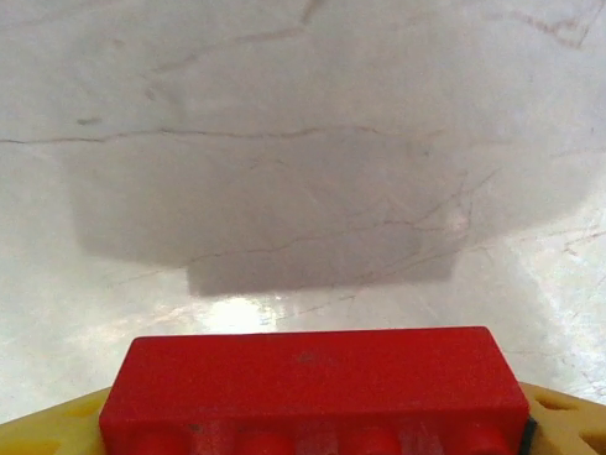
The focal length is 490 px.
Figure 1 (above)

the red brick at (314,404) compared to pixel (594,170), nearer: red brick at (314,404)
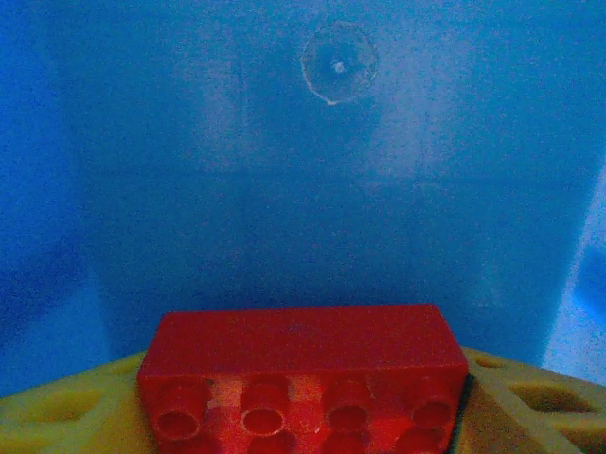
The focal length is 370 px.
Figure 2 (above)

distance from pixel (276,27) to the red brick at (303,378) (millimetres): 72
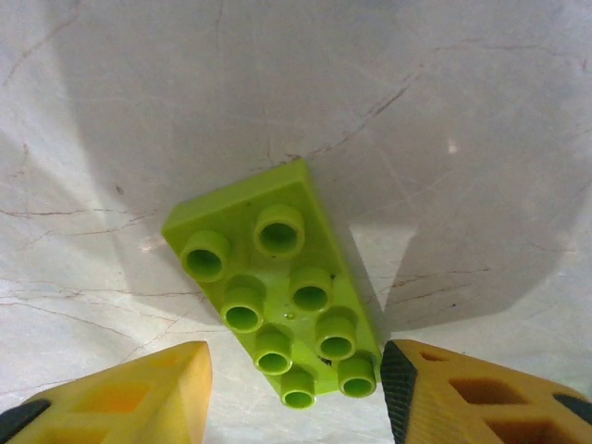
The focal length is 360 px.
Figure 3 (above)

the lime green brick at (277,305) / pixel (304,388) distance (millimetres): 28
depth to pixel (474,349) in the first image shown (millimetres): 78
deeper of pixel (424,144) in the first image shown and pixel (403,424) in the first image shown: pixel (424,144) in the first image shown
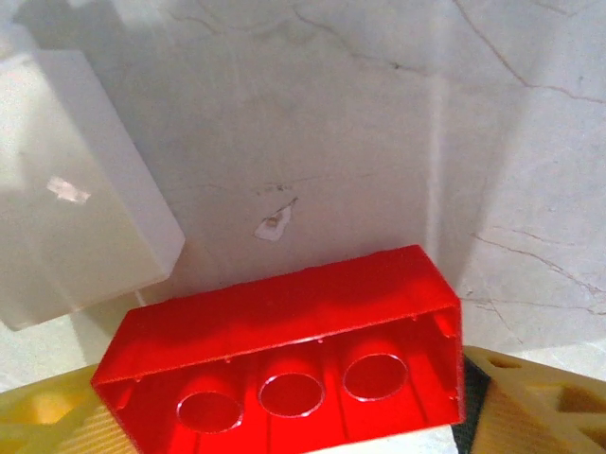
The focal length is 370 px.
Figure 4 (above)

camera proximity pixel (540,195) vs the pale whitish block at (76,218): pale whitish block at (76,218)
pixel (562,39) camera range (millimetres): 66
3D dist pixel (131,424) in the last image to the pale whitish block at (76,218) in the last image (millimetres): 43
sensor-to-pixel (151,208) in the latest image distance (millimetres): 68
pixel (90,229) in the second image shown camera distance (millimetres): 95
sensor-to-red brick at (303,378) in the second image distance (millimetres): 69
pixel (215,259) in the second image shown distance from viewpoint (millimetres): 98
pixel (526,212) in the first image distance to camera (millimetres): 115
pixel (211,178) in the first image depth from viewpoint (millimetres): 108
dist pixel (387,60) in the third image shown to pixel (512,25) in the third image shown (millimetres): 21
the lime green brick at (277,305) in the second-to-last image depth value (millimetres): 84
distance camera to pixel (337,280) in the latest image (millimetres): 76
